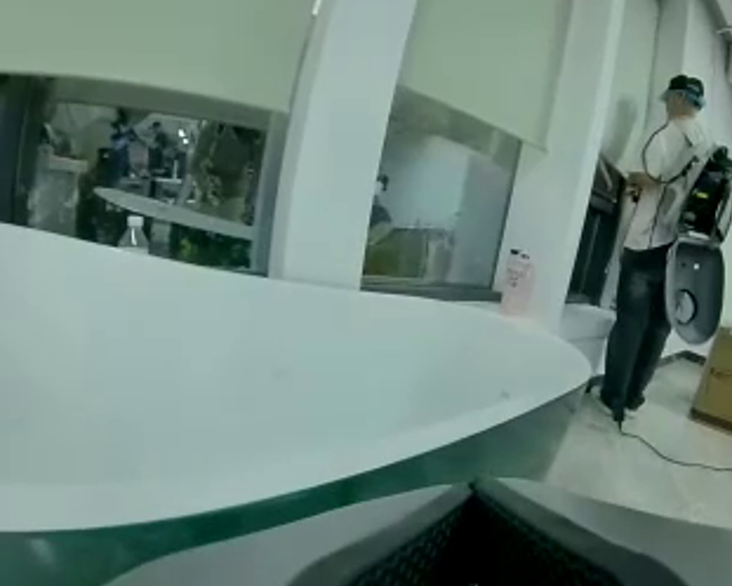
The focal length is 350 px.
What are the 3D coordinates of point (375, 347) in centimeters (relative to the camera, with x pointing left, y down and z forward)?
(-2.1, 13.7, 90.7)

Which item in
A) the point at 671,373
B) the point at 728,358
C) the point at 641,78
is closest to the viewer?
the point at 728,358

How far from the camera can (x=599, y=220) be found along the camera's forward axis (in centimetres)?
181.5

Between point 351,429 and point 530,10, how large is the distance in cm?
160.0

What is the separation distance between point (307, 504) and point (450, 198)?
55.09 inches

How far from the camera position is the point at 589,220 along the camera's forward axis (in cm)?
182.1

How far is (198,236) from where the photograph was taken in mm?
1298

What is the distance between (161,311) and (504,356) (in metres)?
0.787

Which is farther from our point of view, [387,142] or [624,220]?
[624,220]

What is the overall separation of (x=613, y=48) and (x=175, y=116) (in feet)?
5.460

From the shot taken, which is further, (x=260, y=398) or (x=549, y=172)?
(x=549, y=172)

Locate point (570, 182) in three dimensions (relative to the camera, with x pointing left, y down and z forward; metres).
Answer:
(-0.787, -0.457, 1.212)

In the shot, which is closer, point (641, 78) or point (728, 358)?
point (728, 358)

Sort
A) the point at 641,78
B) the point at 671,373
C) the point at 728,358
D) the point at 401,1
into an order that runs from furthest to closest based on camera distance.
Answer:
the point at 671,373, the point at 641,78, the point at 728,358, the point at 401,1

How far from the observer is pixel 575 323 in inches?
55.60

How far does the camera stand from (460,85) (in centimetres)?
106.9

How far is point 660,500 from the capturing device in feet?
2.607

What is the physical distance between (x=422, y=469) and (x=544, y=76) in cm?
152.4

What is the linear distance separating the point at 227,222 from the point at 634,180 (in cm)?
166.6

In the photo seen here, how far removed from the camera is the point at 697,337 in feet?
3.409

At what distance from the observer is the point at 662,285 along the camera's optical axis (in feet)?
3.839

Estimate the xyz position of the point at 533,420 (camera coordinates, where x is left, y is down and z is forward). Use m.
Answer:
(-0.209, 0.169, 0.407)

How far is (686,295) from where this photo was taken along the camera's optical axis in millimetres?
1078
